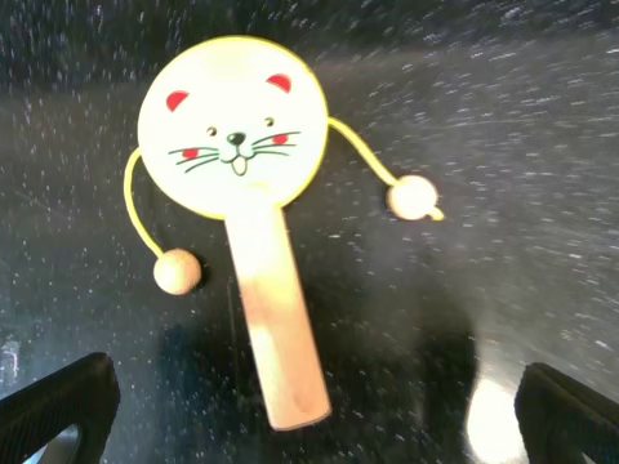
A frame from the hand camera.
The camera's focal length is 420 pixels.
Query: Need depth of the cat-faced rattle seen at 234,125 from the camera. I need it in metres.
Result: From where the picture was taken, the cat-faced rattle seen at 234,125 is about 0.103 metres away.
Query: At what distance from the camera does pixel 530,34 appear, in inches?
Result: Pixel 530,34 sits 4.9 inches from the camera.
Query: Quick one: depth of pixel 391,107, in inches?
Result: The depth of pixel 391,107 is 4.8 inches.
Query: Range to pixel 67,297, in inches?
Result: The camera sees pixel 67,297 at a depth of 4.6 inches.
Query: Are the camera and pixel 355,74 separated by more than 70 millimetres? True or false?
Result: True
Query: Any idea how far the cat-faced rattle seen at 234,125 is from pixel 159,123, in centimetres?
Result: distance from the cat-faced rattle seen at 234,125 to pixel 159,123 is roughly 1.8 centimetres
